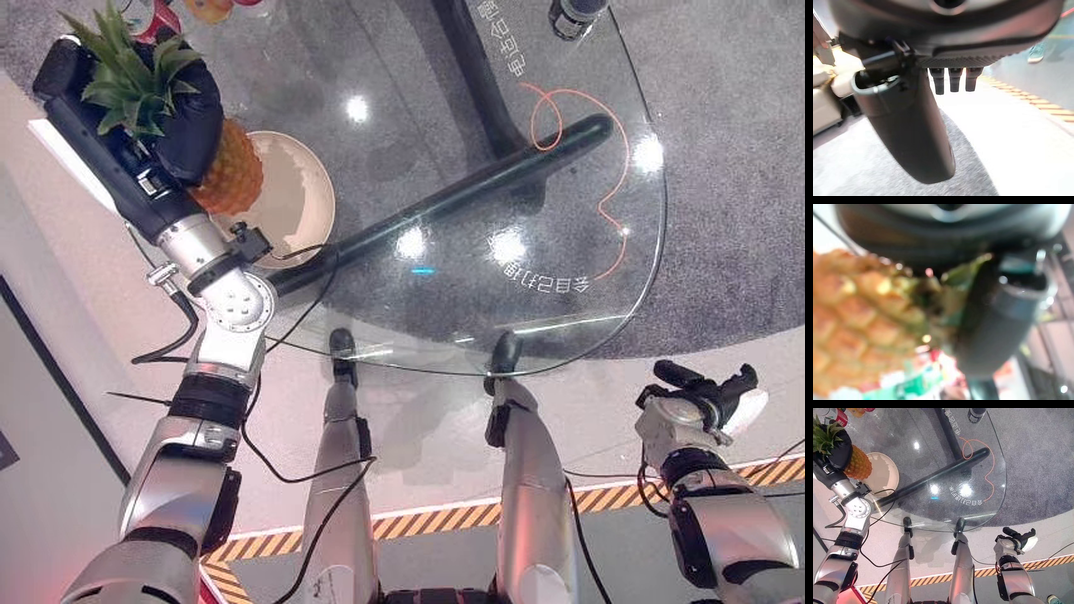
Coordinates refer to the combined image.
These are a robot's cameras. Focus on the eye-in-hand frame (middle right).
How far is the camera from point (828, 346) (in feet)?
0.20

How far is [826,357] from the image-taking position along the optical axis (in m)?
0.06

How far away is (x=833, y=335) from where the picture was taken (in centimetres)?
6.1

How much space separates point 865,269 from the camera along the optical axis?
2.58 inches

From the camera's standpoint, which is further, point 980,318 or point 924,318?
point 924,318

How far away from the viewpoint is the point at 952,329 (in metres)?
0.07

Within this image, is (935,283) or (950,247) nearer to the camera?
(950,247)

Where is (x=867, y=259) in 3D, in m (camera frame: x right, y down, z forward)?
(-0.045, -0.026, 0.068)

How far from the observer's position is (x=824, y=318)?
0.195 feet

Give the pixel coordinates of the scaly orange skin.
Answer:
(858, 322)

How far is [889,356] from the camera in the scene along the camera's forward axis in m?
0.07

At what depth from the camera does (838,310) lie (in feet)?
0.20

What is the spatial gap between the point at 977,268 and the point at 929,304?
3.4 centimetres

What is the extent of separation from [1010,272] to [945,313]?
1.46 inches

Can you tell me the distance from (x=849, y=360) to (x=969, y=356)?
6.4 cm

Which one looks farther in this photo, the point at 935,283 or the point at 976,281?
the point at 935,283

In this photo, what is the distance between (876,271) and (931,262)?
0.096ft

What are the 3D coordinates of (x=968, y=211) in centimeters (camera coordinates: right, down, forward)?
(0.7, -3.3, 4.3)
